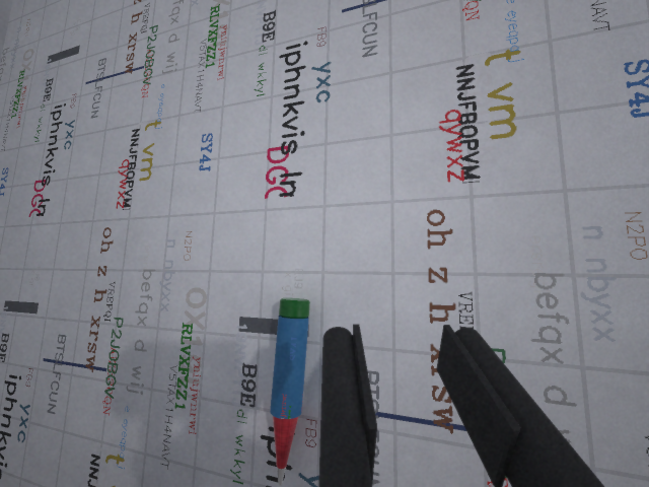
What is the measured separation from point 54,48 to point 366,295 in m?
0.436

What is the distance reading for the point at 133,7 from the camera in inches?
10.95

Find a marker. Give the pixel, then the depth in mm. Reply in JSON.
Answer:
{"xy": [288, 375], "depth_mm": 159}

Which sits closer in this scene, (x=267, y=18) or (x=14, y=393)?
(x=267, y=18)

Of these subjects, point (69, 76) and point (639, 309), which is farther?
point (69, 76)

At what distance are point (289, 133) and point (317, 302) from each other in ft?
0.401

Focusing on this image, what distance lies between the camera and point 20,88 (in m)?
0.321

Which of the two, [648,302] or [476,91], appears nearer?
[648,302]

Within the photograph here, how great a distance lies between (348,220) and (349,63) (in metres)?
0.113

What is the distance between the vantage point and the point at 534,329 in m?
0.142

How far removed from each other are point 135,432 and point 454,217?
0.270 metres

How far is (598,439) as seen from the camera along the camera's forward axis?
0.129 m

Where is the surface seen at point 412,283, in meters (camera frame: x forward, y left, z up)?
(0.163, -0.051, -0.023)

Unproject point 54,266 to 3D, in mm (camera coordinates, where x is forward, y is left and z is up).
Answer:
(260, 253, -21)

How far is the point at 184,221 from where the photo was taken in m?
0.221

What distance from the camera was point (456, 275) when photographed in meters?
0.156

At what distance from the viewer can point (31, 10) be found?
337 millimetres

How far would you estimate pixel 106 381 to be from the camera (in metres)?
0.222
